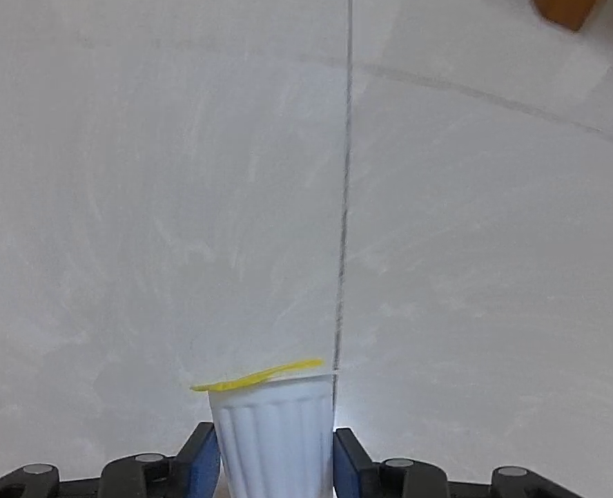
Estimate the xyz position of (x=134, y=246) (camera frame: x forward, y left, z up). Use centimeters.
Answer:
(32.2, 11.1, 0.3)

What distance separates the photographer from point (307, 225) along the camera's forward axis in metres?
0.35

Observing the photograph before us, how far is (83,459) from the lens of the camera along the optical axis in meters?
0.25

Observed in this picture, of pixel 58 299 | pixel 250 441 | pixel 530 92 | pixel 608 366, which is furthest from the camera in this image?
pixel 530 92

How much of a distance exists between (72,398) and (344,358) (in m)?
0.16

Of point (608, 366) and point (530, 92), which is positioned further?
point (530, 92)

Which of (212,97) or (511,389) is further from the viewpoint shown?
(212,97)

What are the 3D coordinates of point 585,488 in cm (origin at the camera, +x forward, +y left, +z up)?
(28.1, -18.9, -15.2)

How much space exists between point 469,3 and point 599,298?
40.0 centimetres

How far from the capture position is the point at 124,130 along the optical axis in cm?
37.4

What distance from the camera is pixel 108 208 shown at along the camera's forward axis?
335mm

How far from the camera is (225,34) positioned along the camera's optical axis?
0.45 meters

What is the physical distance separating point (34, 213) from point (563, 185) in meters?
0.43

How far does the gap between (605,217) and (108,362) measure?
1.371ft

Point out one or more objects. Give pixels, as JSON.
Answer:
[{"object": "yellow foil lid", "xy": [259, 379]}]

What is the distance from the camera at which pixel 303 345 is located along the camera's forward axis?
305 millimetres

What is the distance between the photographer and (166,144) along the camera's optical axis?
0.37m

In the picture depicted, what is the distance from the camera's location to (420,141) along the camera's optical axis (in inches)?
16.27
